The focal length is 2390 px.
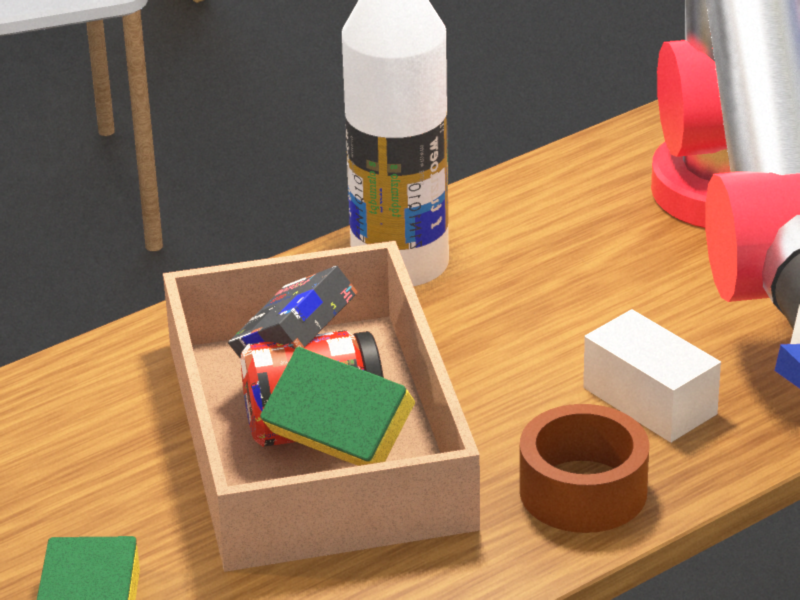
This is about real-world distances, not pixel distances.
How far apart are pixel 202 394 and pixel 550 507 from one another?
0.938 feet

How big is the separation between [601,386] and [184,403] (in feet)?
1.13

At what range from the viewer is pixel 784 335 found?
2050 millimetres

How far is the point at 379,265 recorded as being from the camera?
6.720ft

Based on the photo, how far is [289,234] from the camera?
3892mm

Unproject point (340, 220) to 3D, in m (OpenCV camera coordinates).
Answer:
(-0.097, -0.130, 3.923)

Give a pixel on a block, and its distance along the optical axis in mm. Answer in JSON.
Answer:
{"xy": [651, 375], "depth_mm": 1920}

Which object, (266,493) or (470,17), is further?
(470,17)

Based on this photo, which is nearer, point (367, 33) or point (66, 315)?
point (367, 33)

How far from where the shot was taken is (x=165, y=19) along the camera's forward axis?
14.768 ft

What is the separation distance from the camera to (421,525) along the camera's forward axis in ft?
6.02

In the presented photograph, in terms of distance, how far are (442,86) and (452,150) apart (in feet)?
6.76

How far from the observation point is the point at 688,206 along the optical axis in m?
2.18

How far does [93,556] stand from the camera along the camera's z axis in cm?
178.5

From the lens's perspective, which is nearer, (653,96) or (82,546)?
(82,546)

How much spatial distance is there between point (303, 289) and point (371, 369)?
0.09m

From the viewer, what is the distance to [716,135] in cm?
214.0

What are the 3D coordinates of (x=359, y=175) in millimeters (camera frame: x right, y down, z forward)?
(-35, -108, 2072)
